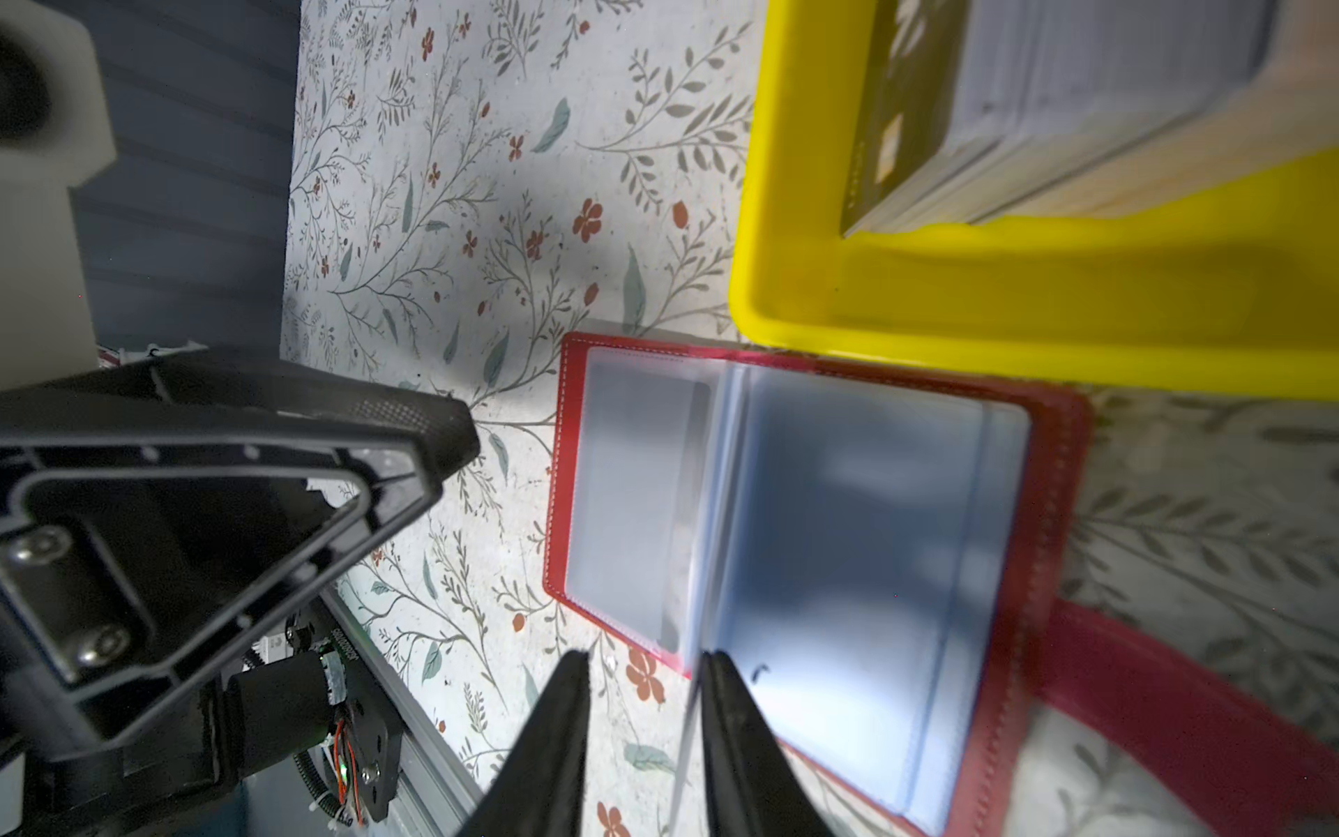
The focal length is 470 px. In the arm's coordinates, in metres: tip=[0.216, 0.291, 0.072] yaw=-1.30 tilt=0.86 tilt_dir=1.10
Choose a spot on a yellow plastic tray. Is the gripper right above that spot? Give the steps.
Yellow plastic tray: pixel (1188, 294)
Going straight down, the gripper lands at: (760, 607)
Gap right in the picture ≈ 0.086 m
Gap up in the picture ≈ 0.070 m
Picture right, in the arm's axes = (cos(yaw), sin(yaw)) = (cos(-1.30), sin(-1.30)) = (0.267, -0.964)
Picture up, in the arm's axes = (-sin(yaw), cos(yaw)) = (0.964, 0.267)
Move = gap right × picture right + gap up × picture up = 0.086 × (0.267, -0.964) + 0.070 × (0.964, 0.267) = (0.090, -0.064) m
Target = tip + move = (0.216, 0.291) + (0.090, -0.064) = (0.306, 0.227) m
Distance to move = √(0.090² + (-0.064)²) = 0.110 m
Lined up (within 0.02 m)? 0.110 ≥ 0.02, so no
